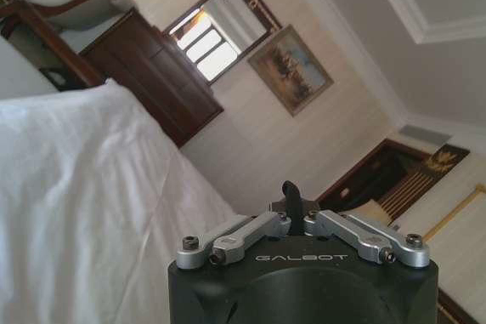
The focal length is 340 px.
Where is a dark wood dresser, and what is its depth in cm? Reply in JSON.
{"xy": [132, 54], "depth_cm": 287.5}
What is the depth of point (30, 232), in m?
0.469
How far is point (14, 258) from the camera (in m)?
0.420
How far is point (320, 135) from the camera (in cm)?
386.5
